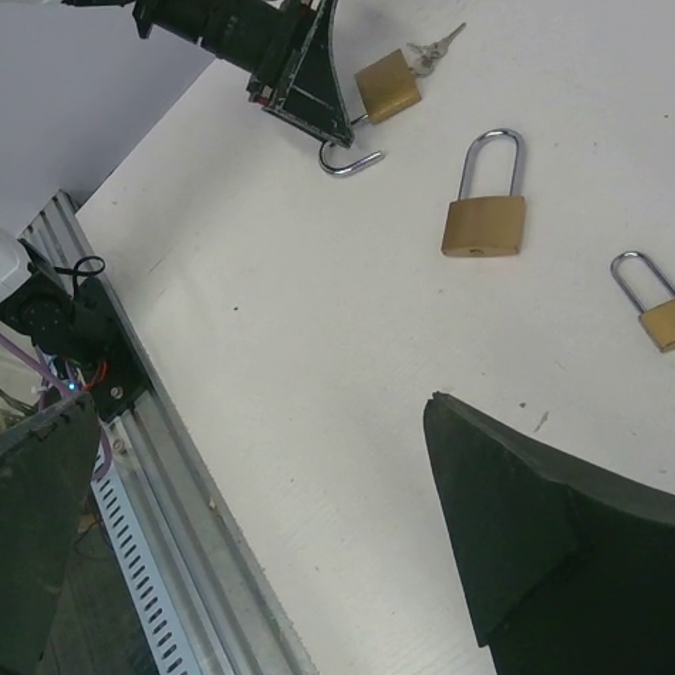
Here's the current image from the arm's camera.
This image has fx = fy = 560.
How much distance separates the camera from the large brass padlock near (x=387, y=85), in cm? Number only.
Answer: 52.9
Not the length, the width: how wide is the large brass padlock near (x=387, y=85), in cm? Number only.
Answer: 5.0
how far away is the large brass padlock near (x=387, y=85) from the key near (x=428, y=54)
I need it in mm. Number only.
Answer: 51
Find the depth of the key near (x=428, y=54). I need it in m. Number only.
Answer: 0.529
